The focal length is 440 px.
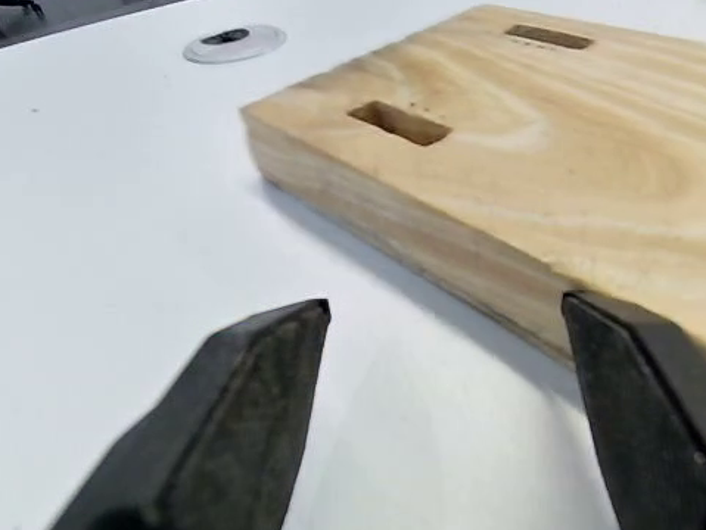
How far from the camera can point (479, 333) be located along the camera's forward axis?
0.124 meters

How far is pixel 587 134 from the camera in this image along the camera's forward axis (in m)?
0.132

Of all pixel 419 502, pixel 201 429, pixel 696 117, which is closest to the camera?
pixel 201 429

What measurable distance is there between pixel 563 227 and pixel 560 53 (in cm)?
11.5

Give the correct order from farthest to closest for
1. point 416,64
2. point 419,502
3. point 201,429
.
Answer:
point 416,64, point 419,502, point 201,429

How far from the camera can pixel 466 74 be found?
0.178 metres

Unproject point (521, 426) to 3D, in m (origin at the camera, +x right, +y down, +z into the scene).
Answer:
(0.041, 0.039, 0.102)

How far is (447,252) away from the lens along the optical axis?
0.414 feet

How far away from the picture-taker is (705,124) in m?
0.130

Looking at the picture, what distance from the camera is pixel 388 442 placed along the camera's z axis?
0.348 feet

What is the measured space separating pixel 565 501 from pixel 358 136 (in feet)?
0.410

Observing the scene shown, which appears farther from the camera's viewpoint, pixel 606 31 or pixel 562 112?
pixel 606 31

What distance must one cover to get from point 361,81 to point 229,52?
16.9 cm

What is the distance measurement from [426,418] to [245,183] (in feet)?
0.451

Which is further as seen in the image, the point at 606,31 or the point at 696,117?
the point at 606,31

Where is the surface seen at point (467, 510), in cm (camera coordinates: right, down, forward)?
(2.5, 5.3, 9.1)

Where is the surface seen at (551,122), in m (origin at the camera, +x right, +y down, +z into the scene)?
(0.065, -0.046, 0.139)

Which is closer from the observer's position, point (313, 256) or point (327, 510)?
point (327, 510)

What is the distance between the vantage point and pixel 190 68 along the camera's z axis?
0.314 metres

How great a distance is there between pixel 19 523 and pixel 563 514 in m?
0.121

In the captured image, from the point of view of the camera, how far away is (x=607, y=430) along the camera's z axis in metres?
0.069

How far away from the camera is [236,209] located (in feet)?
0.628
